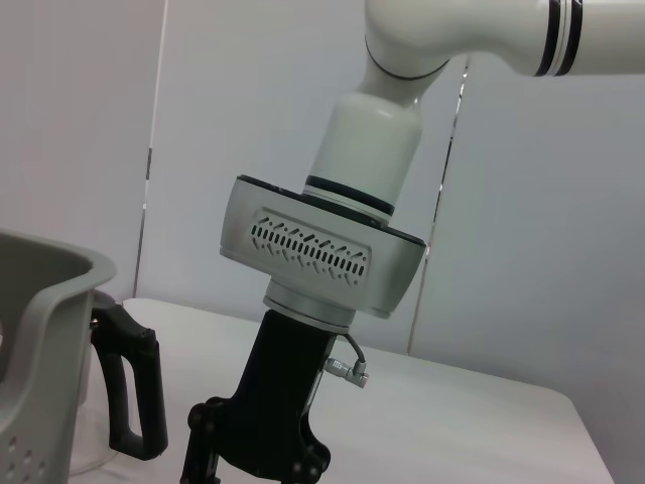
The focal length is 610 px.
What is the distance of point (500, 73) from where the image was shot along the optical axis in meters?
0.753

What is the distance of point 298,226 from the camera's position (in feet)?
1.076

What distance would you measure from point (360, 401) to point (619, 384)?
365 mm

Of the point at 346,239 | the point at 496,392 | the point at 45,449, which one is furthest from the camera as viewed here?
the point at 496,392

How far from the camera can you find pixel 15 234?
0.964 ft

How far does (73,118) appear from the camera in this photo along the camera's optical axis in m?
0.646

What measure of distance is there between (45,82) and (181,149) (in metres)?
0.241

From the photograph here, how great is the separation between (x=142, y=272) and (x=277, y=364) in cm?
55.2

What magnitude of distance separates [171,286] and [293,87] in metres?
0.317

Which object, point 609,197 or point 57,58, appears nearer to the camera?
point 57,58

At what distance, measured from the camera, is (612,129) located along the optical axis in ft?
2.429

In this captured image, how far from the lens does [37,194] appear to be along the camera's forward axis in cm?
61.0

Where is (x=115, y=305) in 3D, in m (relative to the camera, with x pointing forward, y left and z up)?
(0.441, 0.143, -0.042)

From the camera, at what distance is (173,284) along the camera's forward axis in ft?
2.784

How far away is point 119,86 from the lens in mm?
726

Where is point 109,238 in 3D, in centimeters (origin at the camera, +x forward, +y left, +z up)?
(76.3, 25.5, 0.9)

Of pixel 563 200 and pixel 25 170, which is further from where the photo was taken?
pixel 563 200

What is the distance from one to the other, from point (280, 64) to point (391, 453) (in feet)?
1.616

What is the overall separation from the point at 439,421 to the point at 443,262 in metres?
0.235

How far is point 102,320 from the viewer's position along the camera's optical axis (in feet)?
1.382

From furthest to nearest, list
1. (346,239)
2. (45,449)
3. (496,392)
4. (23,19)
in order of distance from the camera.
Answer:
(496,392), (23,19), (346,239), (45,449)

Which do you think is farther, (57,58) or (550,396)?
(550,396)

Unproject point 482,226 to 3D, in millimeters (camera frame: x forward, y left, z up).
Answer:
(780, -211, 25)
